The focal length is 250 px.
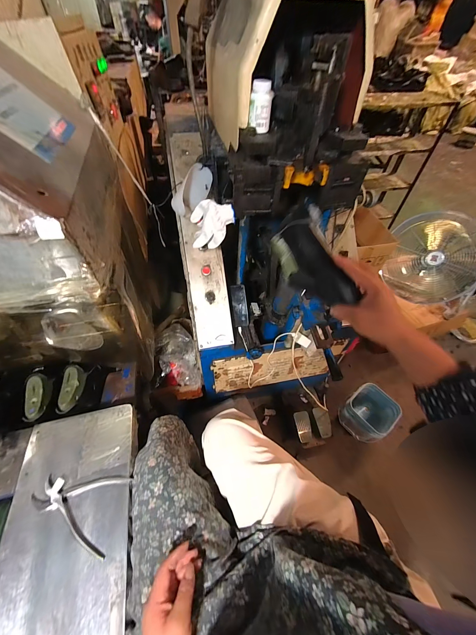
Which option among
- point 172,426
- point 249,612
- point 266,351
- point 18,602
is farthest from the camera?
point 266,351

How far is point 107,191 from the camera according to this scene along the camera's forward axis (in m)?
0.605

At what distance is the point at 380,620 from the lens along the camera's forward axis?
209 mm

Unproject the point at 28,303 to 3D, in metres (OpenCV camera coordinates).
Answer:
(-0.388, -0.026, 0.460)

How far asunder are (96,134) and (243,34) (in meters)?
0.402

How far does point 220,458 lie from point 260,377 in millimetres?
561

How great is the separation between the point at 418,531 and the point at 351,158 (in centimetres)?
141.7

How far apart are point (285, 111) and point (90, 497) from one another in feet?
3.173

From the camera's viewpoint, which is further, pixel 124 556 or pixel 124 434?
pixel 124 434

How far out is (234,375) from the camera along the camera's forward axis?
1043 millimetres

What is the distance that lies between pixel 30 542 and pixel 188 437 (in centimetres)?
36.7

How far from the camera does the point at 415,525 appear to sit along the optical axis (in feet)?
3.326

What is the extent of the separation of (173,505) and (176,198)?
2.552ft

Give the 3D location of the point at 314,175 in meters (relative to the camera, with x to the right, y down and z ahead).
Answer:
(0.206, -0.380, 0.665)

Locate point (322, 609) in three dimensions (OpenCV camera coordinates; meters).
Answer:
(0.088, 0.305, 0.260)

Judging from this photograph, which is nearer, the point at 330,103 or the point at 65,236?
the point at 65,236

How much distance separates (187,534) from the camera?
44.1 cm

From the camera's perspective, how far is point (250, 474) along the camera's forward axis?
0.528 m

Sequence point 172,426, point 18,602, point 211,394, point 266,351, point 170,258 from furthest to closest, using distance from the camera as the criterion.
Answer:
point 170,258 > point 211,394 > point 266,351 > point 172,426 > point 18,602

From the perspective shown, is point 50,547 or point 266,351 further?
point 266,351

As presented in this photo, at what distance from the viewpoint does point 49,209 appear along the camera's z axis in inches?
14.20

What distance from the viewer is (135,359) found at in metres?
0.783

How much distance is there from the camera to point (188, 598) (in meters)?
0.352
